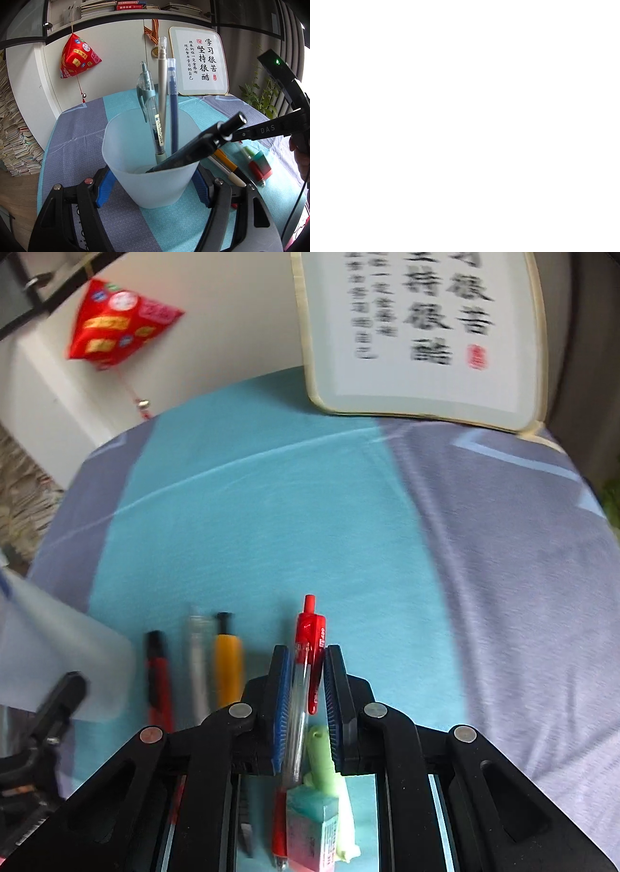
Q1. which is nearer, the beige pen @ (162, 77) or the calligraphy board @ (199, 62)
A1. The beige pen, it seems.

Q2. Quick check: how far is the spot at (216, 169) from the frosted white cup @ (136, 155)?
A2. Somewhere around 11.6 cm.

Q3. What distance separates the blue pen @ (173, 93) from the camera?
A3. I'd estimate 9.2 cm.

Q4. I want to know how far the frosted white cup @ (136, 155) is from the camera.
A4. Roughly 13.4 cm.

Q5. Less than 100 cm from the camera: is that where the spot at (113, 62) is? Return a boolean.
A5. True

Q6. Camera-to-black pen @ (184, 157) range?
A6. Its depth is about 6.4 cm.

